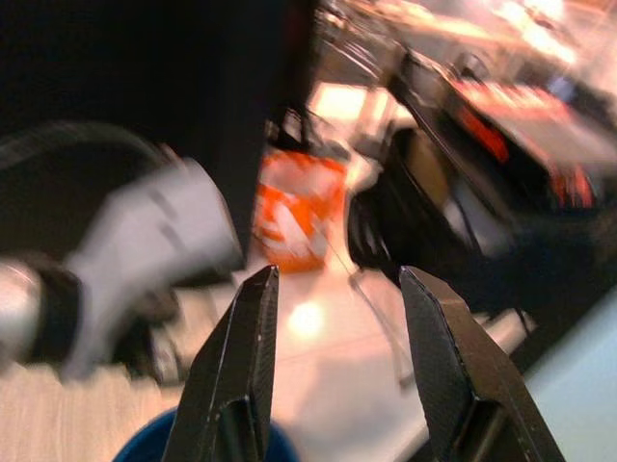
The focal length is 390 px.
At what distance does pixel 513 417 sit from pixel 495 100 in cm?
90.4

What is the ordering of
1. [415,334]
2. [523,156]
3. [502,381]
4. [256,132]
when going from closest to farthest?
[502,381]
[415,334]
[523,156]
[256,132]

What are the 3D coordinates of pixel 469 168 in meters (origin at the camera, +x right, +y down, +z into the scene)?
(0.304, -0.111, 0.738)

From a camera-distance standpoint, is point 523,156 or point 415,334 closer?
point 415,334

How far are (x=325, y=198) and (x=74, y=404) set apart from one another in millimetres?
784

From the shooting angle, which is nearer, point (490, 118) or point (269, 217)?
point (490, 118)

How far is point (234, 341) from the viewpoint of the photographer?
77mm

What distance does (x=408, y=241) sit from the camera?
2.727 feet

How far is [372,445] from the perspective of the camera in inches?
35.62

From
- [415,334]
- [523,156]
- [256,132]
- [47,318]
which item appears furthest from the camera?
[256,132]

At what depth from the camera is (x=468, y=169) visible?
73.5 cm

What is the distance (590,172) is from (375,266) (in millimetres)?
443

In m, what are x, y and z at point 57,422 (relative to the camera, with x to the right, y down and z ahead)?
(-0.544, 0.421, 0.846)

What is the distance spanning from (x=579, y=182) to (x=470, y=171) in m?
0.172

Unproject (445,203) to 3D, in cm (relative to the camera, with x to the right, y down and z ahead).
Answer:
(29.7, -5.2, 84.9)

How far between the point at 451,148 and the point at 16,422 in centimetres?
107.2

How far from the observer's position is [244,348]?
0.249 ft

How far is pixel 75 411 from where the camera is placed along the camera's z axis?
2.851ft

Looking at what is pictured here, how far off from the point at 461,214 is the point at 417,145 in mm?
187

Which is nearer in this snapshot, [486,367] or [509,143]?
[486,367]

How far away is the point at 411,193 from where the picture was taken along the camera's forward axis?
0.821 meters

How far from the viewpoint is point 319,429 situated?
91.5 centimetres

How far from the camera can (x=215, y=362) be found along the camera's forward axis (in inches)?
2.91
